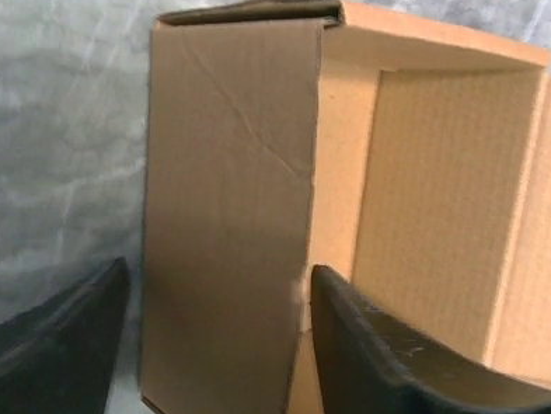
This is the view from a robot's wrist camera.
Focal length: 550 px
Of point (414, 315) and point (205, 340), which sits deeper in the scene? Point (414, 315) is further away.
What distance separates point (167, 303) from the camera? About 5.8 in from the camera.
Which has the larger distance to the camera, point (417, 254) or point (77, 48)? Point (417, 254) is further away.
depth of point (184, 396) 5.7 in.
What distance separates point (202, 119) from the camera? 5.1 in from the camera.
